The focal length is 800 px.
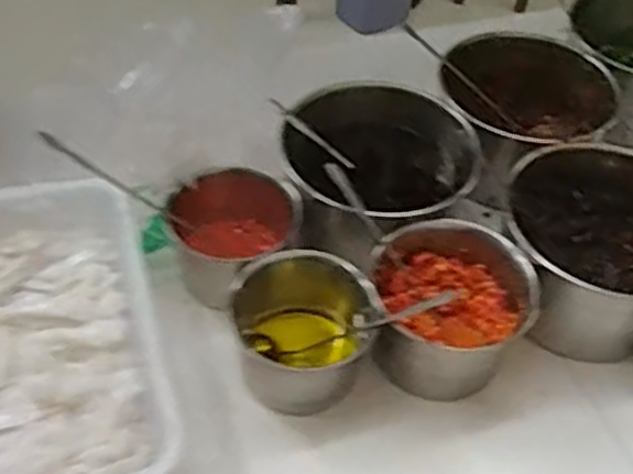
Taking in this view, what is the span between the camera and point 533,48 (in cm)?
103.0

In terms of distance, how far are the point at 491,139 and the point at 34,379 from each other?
57.4 cm

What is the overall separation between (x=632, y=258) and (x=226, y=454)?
0.485m

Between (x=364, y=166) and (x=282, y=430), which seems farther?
(x=364, y=166)

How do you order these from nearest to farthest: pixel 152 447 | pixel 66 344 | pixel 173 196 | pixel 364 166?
pixel 152 447
pixel 66 344
pixel 173 196
pixel 364 166

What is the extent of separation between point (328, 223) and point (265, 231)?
3.71 inches

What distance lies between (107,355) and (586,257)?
541 mm

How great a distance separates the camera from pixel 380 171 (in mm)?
1025

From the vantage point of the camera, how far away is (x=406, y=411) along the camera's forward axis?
2.601ft

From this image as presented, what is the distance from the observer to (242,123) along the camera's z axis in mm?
877

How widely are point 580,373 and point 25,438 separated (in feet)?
1.784

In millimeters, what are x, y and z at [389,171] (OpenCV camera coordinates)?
(94, -85, 1032)

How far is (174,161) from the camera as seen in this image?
0.811 m

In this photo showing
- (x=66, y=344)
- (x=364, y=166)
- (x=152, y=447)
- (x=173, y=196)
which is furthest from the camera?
(x=364, y=166)

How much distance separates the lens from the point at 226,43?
82.9cm

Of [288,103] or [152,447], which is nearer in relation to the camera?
[152,447]

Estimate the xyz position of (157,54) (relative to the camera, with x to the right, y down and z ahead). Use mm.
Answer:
(-159, -184, 808)

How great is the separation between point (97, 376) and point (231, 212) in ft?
0.809

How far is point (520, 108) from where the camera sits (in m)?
1.077

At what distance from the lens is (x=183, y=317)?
851 mm

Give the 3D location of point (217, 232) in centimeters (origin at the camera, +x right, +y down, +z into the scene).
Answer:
(-10.9, -0.5, 88.8)

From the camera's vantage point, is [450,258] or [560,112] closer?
[450,258]

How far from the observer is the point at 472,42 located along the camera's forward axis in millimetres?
1034
